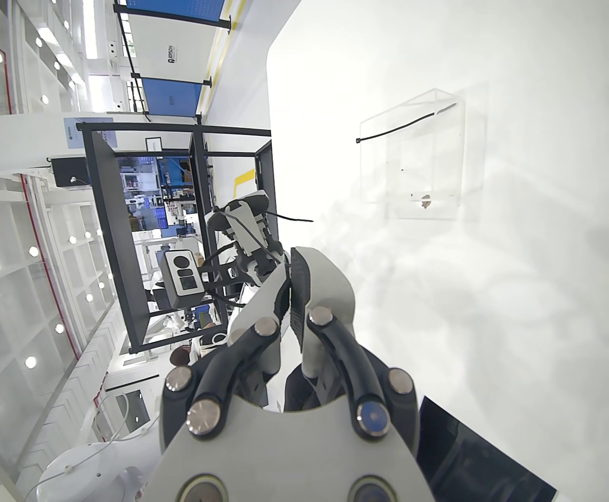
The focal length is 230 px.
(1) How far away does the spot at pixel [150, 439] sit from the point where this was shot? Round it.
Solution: Approximately 39 cm
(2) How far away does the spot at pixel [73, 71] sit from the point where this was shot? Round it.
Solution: Approximately 339 cm
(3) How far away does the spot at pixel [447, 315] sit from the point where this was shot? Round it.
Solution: Approximately 25 cm
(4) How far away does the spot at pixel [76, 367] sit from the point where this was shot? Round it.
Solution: Approximately 331 cm
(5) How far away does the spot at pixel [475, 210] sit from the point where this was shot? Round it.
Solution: Approximately 21 cm
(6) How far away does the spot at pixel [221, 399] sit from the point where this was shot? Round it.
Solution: Approximately 6 cm
